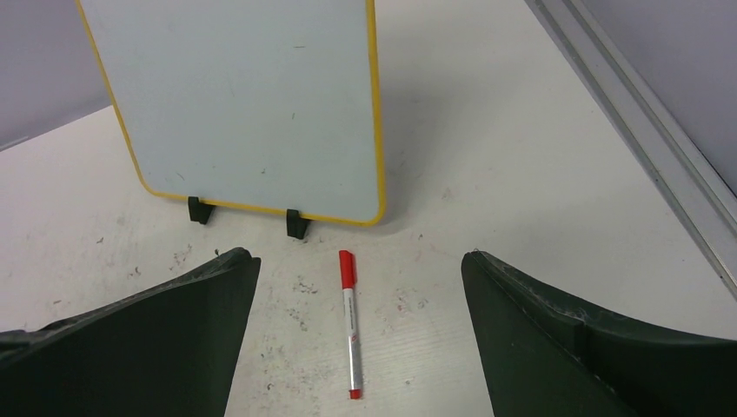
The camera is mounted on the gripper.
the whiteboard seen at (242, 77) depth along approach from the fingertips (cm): 25.1
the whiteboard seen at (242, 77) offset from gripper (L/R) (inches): left 4.6
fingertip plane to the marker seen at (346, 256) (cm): 13.2
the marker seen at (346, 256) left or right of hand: left
